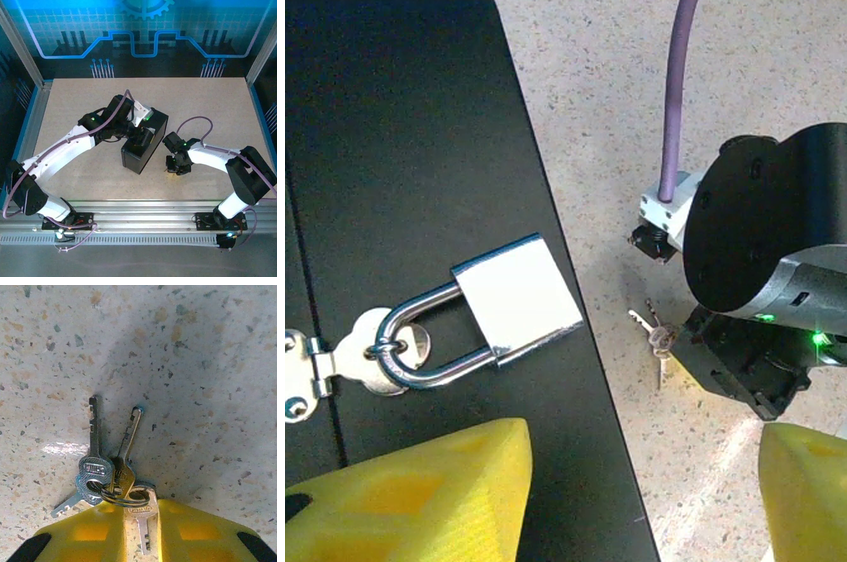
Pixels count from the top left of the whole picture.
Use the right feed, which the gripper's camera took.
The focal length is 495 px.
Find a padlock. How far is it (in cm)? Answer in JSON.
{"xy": [517, 299], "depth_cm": 13.1}
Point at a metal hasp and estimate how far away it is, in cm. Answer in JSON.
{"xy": [295, 369], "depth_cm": 11.8}
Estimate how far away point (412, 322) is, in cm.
13.3
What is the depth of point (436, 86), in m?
0.156
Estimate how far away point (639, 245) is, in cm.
25.8
